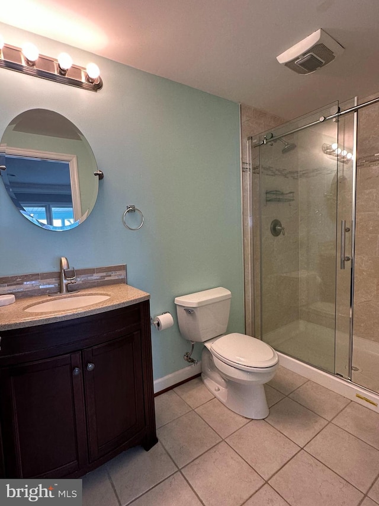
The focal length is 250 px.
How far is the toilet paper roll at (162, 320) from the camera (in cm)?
174.9
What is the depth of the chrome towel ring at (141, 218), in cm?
171.5
